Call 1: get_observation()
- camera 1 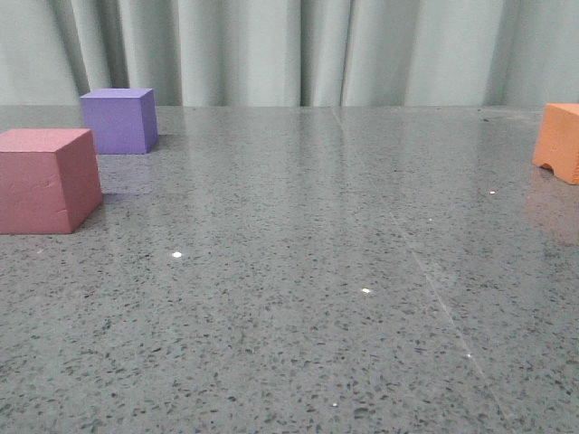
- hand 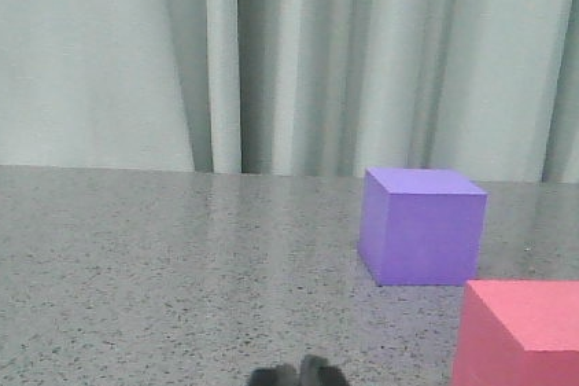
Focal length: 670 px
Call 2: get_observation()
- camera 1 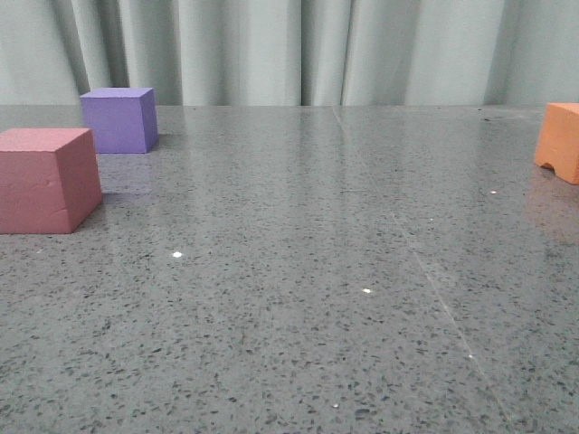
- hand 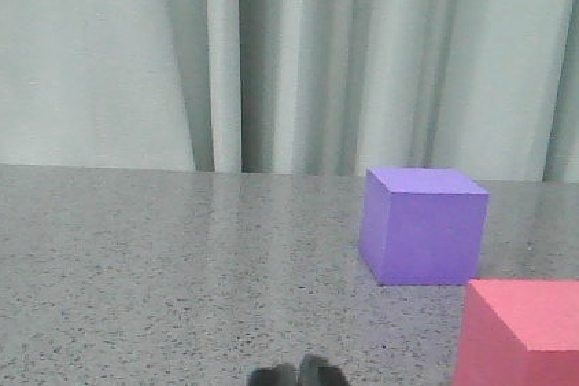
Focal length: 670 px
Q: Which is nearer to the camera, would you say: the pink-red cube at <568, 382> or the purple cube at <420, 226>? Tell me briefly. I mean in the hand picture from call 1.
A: Looks like the pink-red cube.
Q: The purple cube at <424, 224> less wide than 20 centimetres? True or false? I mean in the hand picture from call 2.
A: true
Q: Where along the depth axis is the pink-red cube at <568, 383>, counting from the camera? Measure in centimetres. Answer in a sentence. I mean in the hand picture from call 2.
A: The pink-red cube at <568, 383> sits about 22.6 centimetres away.
